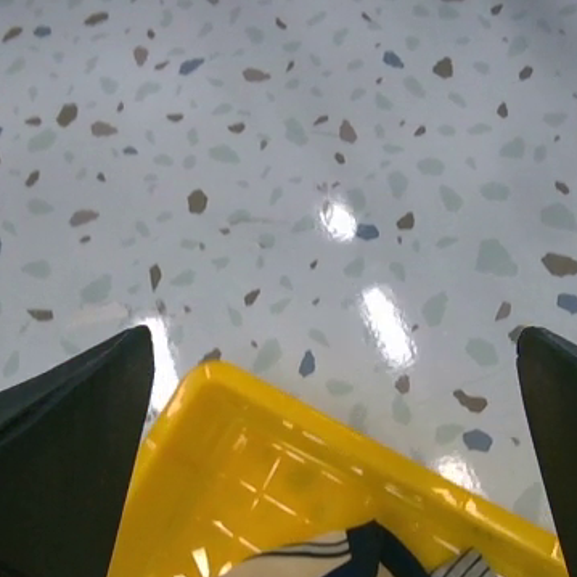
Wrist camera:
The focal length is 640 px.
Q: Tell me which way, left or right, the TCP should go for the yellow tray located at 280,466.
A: left
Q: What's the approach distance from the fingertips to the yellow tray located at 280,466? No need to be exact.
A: ~2in
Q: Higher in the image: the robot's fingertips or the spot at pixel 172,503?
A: the robot's fingertips
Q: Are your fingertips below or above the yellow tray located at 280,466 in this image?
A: above
